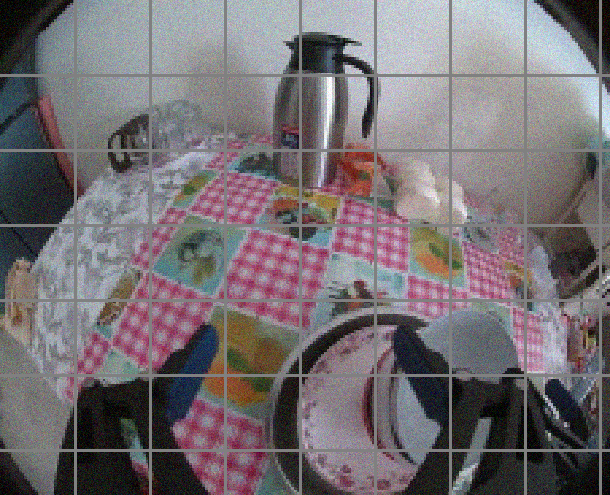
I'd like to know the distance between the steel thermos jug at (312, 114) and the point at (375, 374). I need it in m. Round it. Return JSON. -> {"answer_m": 0.34}
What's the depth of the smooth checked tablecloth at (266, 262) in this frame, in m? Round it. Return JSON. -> {"answer_m": 0.32}
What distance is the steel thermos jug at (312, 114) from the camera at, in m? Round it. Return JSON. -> {"answer_m": 0.30}
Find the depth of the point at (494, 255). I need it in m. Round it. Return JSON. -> {"answer_m": 0.37}
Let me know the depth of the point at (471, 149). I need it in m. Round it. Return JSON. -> {"answer_m": 0.41}
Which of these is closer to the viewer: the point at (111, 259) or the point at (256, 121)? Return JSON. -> {"answer": "point at (111, 259)"}
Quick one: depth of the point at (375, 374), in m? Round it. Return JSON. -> {"answer_m": 0.16}
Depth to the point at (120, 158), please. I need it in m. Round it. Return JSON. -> {"answer_m": 0.40}
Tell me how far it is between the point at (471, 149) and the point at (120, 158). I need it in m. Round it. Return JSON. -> {"answer_m": 0.86}
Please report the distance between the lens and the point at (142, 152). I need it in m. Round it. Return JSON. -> {"answer_m": 0.42}
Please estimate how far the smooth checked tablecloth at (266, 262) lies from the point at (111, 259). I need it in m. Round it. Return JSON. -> {"answer_m": 0.27}
